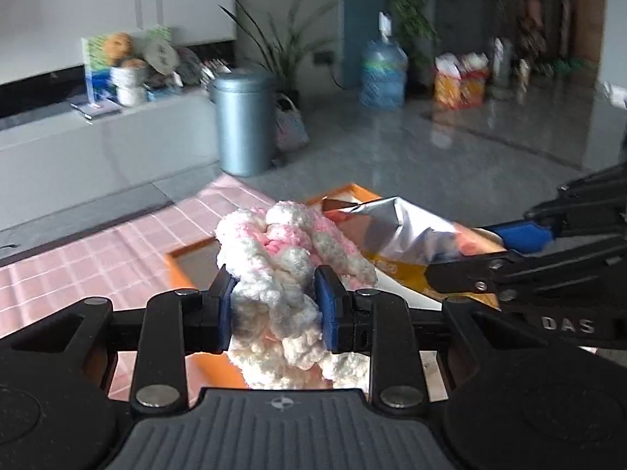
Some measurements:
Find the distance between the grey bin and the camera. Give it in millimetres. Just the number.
1533
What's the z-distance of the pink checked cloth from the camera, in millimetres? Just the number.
463
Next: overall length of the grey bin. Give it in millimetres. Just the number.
425
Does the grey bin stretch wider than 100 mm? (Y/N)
Y
